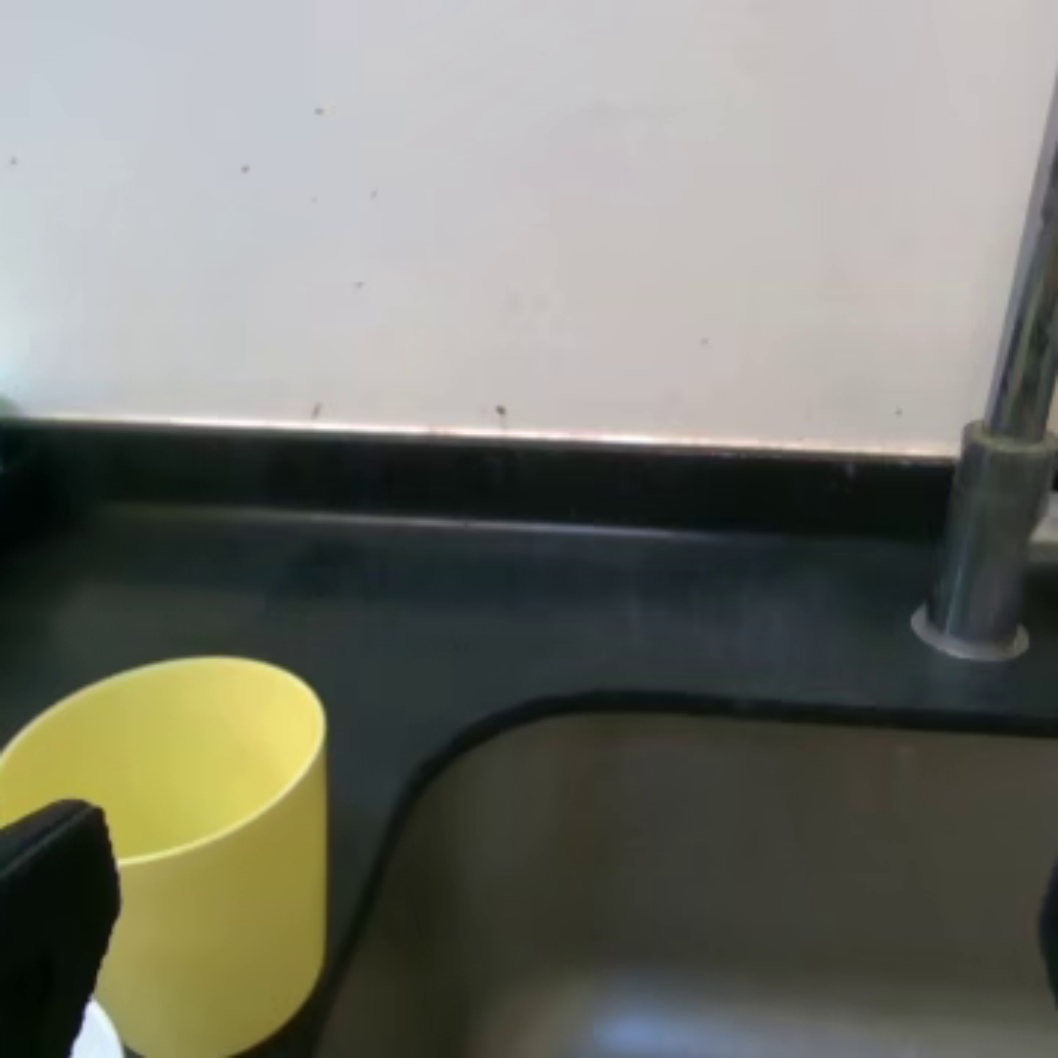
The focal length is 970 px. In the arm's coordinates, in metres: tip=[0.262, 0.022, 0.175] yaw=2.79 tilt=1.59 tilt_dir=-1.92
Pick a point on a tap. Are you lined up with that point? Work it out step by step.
Tap: pixel (1035, 351)
Spot straight below the gripper: below the picture
Offset right in the picture ≈ 0.164 m
Offset up in the picture ≈ 0.286 m
Picture right, in the arm's axes = (cos(yaw), sin(yaw)) = (cos(2.79), sin(2.79)) = (-0.939, 0.344)
Picture up, in the arm's axes = (-sin(yaw), cos(yaw)) = (-0.344, -0.939)
Move = offset right × picture right + offset up × picture up = 0.164 × (-0.939, 0.344) + 0.286 × (-0.344, -0.939) = (-0.252, -0.212) m
Goal = tip + move = (0.262, 0.022) + (-0.252, -0.212) = (0.010, -0.190) m
Length of the move = √((-0.252)² + (-0.212)²) = 0.329 m
Lined up (within 0.02 m)? 0.329 ≥ 0.02, so no
